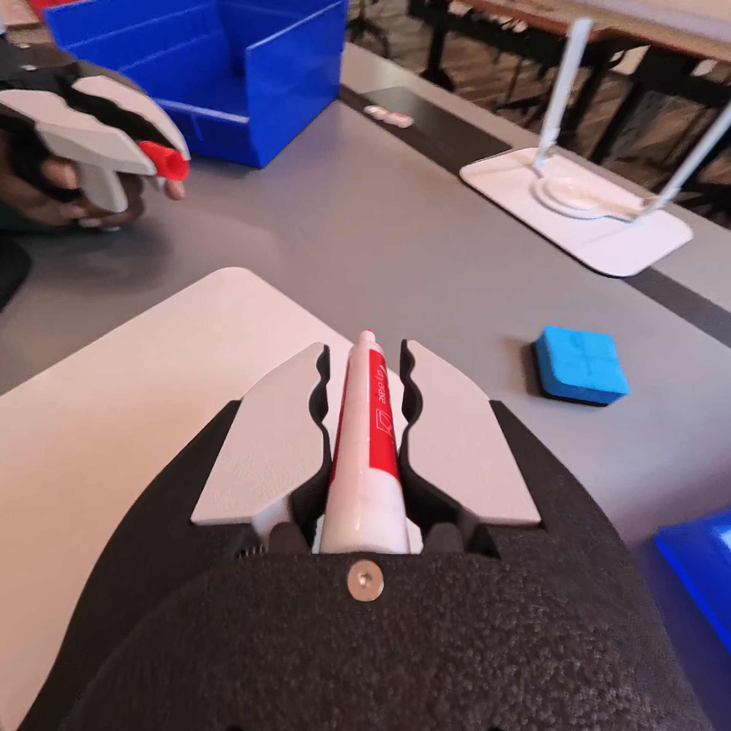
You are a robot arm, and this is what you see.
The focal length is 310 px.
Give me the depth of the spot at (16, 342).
I'd estimate 0.211 m.
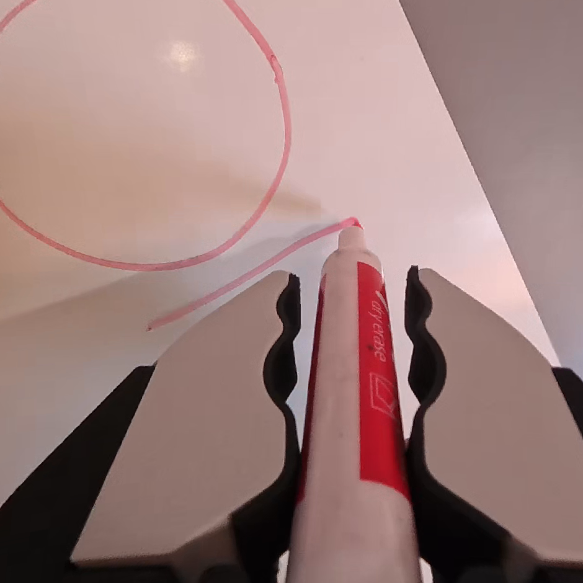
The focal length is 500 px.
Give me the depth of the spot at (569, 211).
I'd estimate 0.166 m.
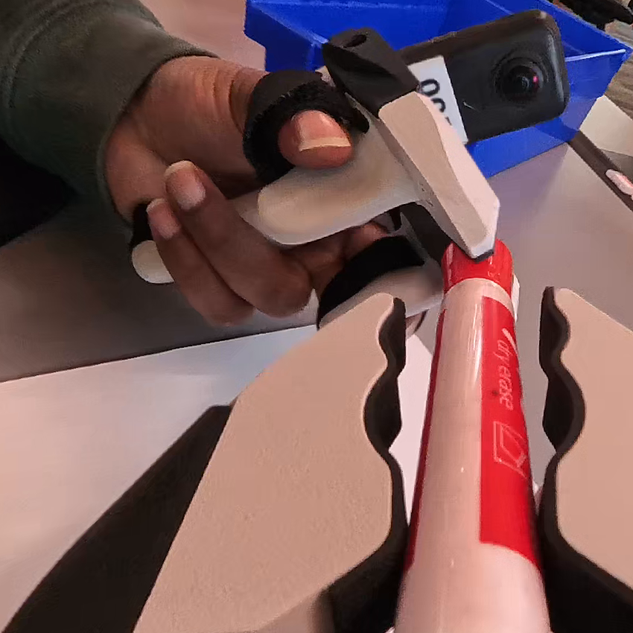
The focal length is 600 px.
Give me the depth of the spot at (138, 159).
I'd estimate 0.264 m.
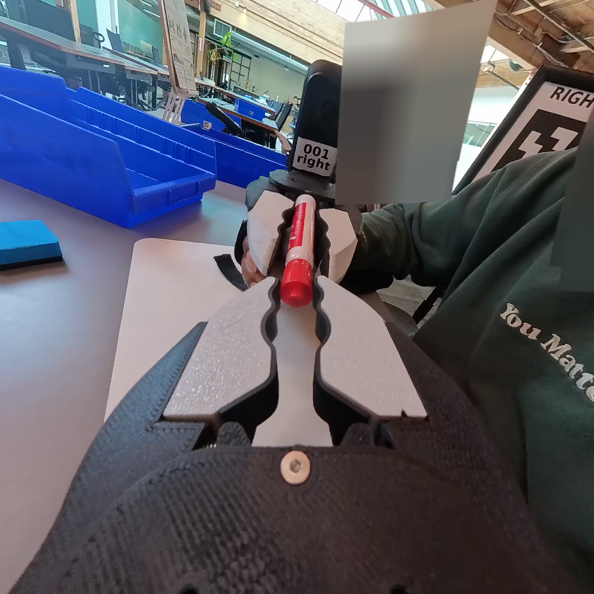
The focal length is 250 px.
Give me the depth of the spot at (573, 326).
I'd estimate 0.197 m.
